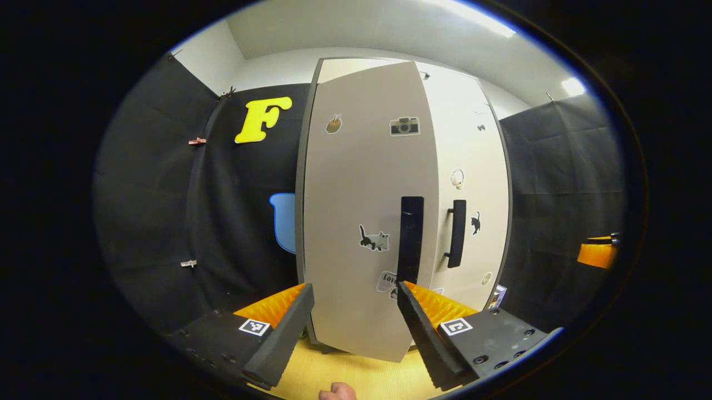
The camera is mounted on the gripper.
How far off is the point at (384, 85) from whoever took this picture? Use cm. 26.9 cm.
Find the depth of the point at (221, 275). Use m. 0.656 m.
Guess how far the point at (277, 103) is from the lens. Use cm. 79.2 cm.
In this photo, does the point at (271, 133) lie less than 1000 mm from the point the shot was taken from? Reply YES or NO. YES.
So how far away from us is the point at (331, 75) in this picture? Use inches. 14.4 in.
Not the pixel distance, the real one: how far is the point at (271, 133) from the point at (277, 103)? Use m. 0.227 m.
